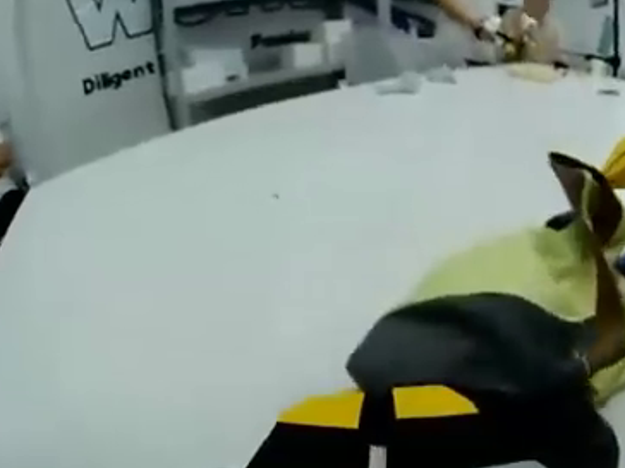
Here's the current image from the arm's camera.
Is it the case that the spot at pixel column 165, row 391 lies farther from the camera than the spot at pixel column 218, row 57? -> Nope
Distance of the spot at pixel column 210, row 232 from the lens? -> 0.428 m
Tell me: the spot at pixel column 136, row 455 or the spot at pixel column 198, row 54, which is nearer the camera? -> The spot at pixel column 136, row 455
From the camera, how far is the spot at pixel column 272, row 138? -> 0.724 m
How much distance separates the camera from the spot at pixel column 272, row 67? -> 2.637 m
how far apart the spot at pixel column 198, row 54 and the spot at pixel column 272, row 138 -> 1.673 m
